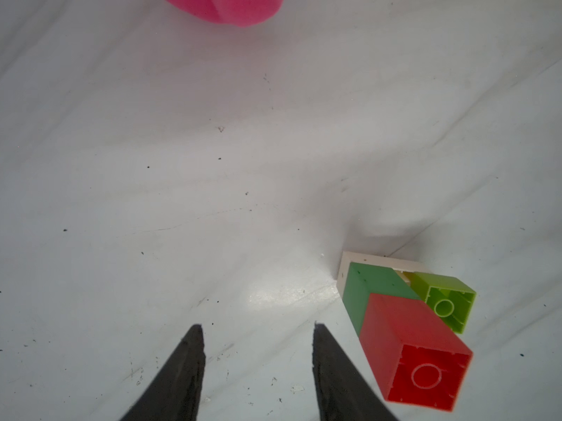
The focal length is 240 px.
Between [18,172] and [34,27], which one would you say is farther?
[18,172]

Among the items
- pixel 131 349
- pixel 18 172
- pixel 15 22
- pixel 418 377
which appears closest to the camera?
pixel 418 377

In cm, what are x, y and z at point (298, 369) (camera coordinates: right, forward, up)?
(1.5, 23.3, -14.3)

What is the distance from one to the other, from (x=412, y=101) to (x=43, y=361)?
0.416m

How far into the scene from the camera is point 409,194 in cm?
19.4

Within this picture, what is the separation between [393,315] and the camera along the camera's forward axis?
0.426 feet

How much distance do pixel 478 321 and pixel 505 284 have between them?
0.037 m

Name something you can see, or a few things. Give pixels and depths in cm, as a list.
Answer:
- lime brick (447, 302): 17.6 cm

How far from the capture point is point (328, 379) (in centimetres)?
7.7

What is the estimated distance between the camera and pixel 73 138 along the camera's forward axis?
0.179m

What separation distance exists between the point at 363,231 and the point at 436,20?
0.477 ft

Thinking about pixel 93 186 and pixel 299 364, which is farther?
pixel 299 364

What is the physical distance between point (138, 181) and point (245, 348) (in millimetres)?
174

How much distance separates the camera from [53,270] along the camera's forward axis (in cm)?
20.6

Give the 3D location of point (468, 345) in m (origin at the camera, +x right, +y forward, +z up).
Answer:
(0.164, 0.227, -0.111)

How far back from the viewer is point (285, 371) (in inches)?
9.20

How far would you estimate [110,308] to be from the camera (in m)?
0.216

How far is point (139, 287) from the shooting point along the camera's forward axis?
0.692 feet
